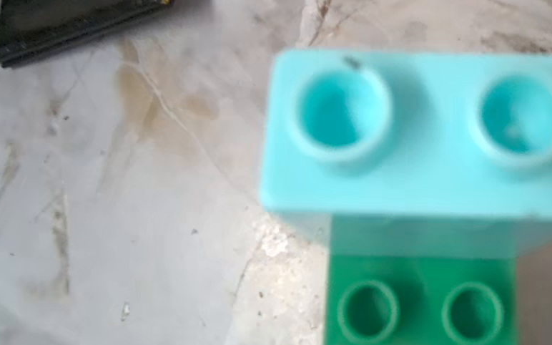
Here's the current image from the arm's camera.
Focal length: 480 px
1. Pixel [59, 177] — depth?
20.9 cm
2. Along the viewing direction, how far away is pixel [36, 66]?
23.0 cm
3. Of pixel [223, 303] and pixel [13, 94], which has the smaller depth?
pixel [223, 303]
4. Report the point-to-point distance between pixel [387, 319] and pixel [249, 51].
12.6 cm
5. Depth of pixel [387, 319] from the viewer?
7.6 cm
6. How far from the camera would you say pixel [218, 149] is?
17.9 cm
